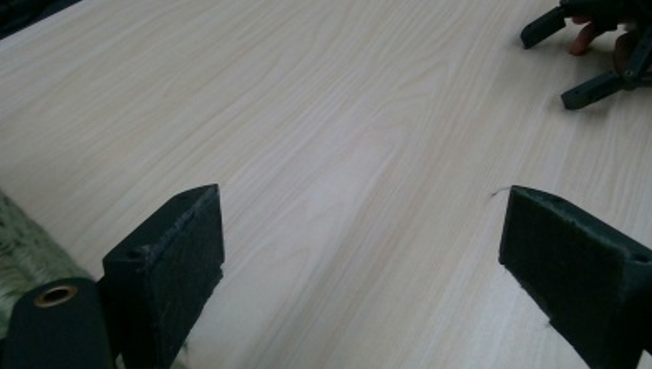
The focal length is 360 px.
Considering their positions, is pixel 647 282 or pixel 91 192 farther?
pixel 91 192

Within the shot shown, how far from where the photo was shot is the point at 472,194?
0.885 ft

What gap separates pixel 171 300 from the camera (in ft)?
0.233

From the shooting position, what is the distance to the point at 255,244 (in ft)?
0.798

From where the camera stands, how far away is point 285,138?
0.963 ft

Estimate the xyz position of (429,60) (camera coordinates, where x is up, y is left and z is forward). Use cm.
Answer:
(12.4, -10.3, 35.4)

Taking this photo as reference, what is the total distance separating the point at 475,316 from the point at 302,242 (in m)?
0.120

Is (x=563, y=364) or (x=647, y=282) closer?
(x=647, y=282)

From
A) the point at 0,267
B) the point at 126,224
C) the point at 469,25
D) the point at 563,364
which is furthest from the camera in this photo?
the point at 469,25

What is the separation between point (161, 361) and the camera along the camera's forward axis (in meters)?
0.068

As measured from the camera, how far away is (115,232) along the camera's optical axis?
9.66 inches

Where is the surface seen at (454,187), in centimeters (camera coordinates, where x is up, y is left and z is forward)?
(-0.2, -9.8, 27.2)

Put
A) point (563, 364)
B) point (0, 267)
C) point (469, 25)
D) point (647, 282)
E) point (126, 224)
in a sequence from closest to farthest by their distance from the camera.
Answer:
1. point (647, 282)
2. point (0, 267)
3. point (563, 364)
4. point (126, 224)
5. point (469, 25)

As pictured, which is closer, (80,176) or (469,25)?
(80,176)

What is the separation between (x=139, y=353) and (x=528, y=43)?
420 millimetres

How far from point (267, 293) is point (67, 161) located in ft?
0.622

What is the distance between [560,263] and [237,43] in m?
0.350

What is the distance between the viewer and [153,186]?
0.871 feet

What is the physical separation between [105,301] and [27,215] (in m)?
0.248

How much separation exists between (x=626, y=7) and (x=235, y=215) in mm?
379

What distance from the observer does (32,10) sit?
5.046 ft

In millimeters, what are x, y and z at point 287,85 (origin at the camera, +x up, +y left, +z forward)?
(91, 35, 327)

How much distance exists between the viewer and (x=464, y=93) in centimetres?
32.9
